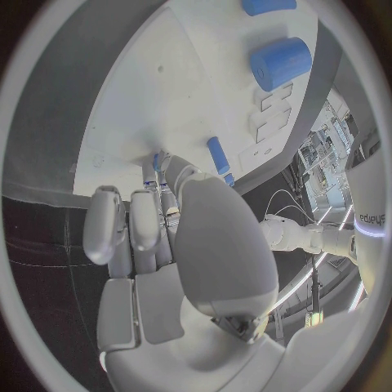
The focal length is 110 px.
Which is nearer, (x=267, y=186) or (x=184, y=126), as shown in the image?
(x=184, y=126)

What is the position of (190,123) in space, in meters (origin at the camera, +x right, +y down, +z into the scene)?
(-0.002, -0.069, 0.120)

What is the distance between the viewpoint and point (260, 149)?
0.710 feet

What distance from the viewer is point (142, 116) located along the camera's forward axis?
9.1 centimetres

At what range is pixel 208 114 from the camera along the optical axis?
0.378ft

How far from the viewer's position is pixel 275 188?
638 millimetres

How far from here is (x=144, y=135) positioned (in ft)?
0.362

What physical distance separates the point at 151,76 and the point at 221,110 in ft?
0.279

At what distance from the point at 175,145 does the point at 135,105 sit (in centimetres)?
6.8

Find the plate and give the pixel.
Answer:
[156, 162]

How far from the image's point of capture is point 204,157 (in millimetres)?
191

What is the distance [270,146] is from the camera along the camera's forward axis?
227 millimetres

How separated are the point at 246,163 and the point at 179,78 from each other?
244mm

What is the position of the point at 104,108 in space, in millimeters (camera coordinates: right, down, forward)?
(-76, -61, 66)

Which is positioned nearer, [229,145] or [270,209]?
[229,145]

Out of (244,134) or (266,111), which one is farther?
(244,134)

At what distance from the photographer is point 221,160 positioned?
12.8 cm

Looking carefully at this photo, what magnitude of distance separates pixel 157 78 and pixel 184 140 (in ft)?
0.253
